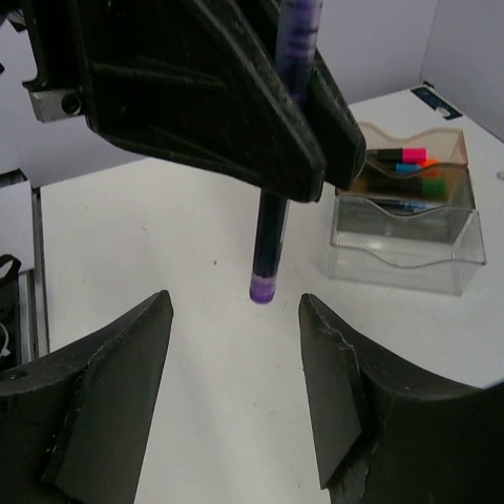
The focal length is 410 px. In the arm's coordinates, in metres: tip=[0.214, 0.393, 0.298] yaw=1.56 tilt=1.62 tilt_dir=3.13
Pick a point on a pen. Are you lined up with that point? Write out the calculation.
Pen: at (291, 70)
Where the gripper would land if lowered vertically: (260, 491)
Offset right in the picture ≈ 0.020 m
Offset up in the picture ≈ 0.015 m
Picture right, in the arm's axes = (cos(yaw), sin(yaw)) = (cos(1.56), sin(1.56)) = (0.011, 1.000)
Picture up, in the arm's axes = (-sin(yaw), cos(yaw)) = (-1.000, 0.011)
Move = offset right * picture right + offset up * picture up = 0.020 * (0.011, 1.000) + 0.015 * (-1.000, 0.011) = (-0.015, 0.020) m
New position = tip + move = (0.214, 0.393) + (-0.015, 0.020) = (0.199, 0.413) m
Distance to move = sqrt((-0.015)^2 + 0.020^2) = 0.025 m
Lined up (within 0.02 m)? 0.025 >= 0.02, so no
